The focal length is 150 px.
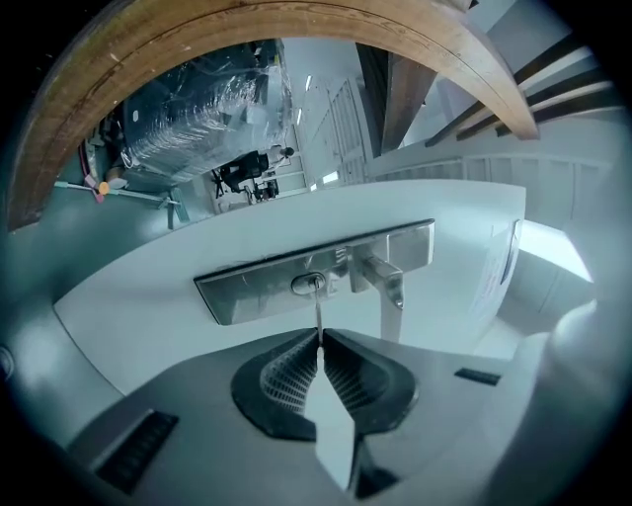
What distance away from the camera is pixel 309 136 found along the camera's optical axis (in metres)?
3.588

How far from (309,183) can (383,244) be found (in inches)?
180.85

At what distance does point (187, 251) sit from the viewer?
0.138 m

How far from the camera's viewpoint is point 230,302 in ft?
0.525

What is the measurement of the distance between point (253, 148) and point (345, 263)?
985 mm

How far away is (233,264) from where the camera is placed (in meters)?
0.153

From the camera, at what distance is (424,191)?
7.04 inches

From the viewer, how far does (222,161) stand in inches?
31.48

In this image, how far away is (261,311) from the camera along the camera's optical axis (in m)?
0.173

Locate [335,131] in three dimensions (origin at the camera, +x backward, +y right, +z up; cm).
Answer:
(-266.1, 37.2, 260.5)

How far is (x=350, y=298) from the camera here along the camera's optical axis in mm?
202

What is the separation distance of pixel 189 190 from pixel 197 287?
1736 mm

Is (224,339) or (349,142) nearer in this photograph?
(224,339)

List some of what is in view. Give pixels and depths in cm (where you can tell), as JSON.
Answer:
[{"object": "key", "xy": [318, 308]}, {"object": "keyhole", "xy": [308, 286], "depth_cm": 17.3}]

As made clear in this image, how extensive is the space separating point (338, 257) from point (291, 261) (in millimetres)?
53

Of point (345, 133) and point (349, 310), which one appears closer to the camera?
point (349, 310)

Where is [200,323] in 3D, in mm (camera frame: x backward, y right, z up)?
(-166, -163, -98)

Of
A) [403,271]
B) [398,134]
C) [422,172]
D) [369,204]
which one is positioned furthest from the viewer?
[422,172]
